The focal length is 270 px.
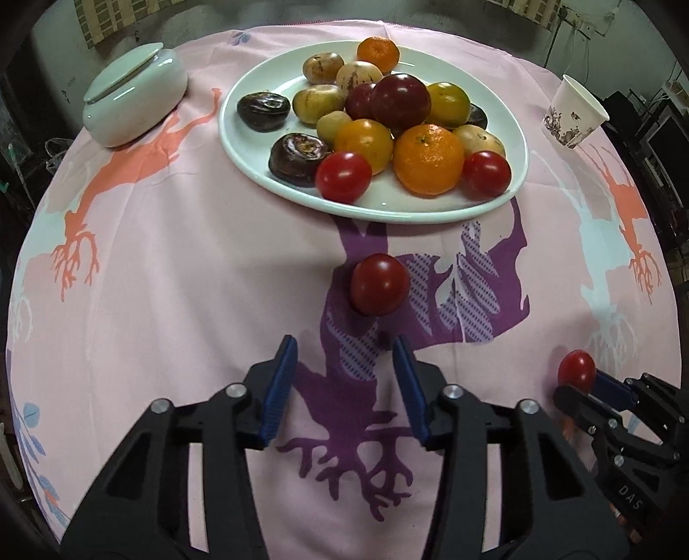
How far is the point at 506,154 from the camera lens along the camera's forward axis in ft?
0.570

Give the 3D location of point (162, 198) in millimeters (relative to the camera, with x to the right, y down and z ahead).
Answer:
(-140, -58, 163)

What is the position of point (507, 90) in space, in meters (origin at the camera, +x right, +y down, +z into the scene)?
(0.218, -0.246, 0.241)

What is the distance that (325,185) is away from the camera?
0.429ft

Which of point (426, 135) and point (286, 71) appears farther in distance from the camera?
point (286, 71)

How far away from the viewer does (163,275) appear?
5.68 inches

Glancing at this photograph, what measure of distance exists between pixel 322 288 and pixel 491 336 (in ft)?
0.349

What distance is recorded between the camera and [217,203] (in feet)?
0.530

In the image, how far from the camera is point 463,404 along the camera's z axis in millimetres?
69

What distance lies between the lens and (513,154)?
6.65 inches

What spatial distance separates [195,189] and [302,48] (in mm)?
193

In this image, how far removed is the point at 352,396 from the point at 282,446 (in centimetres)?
4.8

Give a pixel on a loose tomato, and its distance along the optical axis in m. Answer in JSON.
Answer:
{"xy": [378, 285], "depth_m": 0.126}

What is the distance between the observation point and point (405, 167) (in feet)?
0.476

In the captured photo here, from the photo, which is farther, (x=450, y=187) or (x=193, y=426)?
(x=450, y=187)

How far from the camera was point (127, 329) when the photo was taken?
0.427 ft

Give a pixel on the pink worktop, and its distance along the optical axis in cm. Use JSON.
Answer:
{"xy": [181, 267], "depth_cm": 14.7}

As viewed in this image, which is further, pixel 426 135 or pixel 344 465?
pixel 426 135

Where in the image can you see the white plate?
[258,172]

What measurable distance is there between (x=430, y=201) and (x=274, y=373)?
138 millimetres
